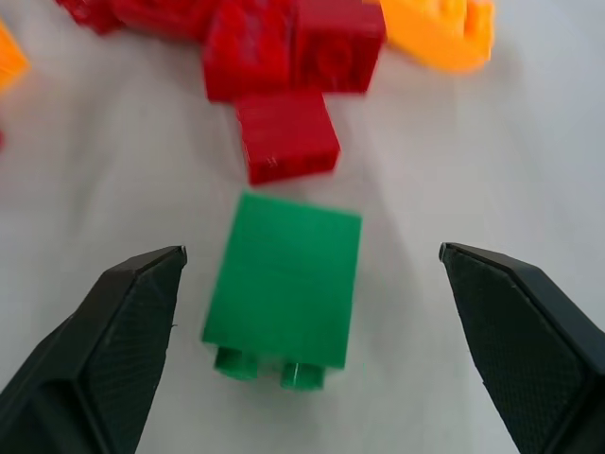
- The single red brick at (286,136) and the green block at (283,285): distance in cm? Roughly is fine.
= 6
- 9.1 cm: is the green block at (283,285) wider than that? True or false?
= False
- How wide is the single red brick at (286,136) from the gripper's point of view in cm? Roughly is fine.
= 4
